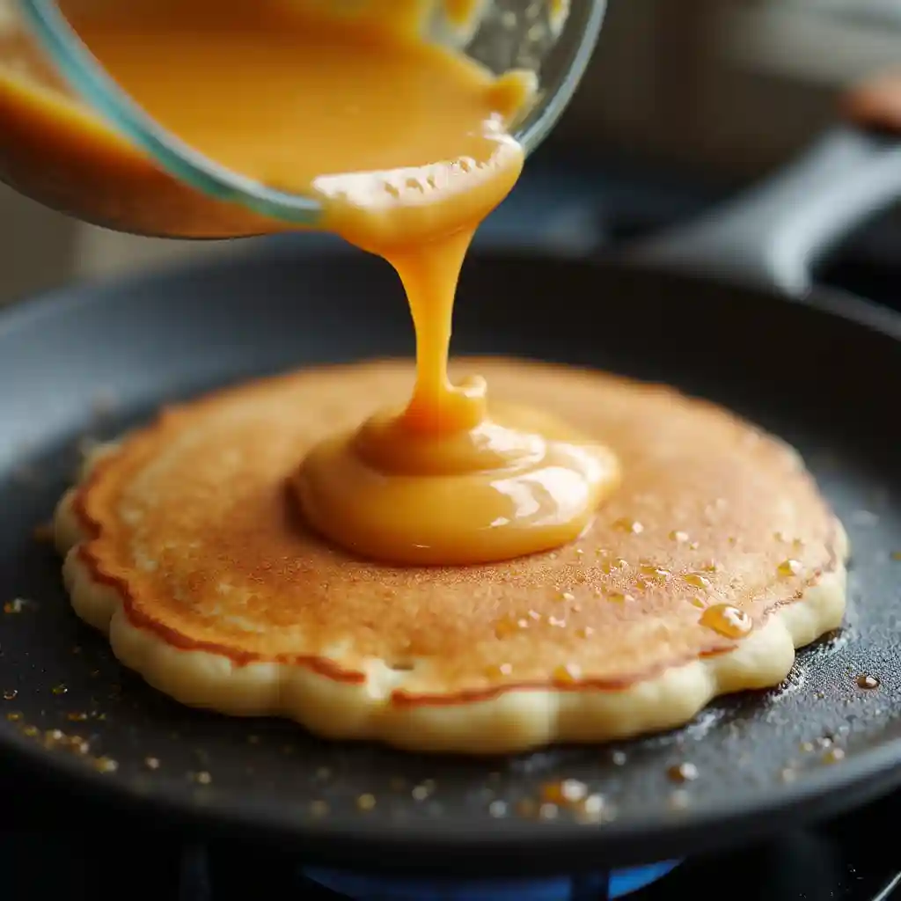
Sanity check: how long is the golden brown pancake seen at (456, 630) really, in millimetres? No need to be exact. Digits only.

136

please estimate depth for the golden brown pancake seen at (456, 630)
(Unit: millimetres) No need to be exact. Digits only.

334

Could you tell me how far apart the batter droplet seen at (727, 621) and the golden brown pancake seen at (456, 630) really are, in millimetres? No need to be exact. Digits only.

46

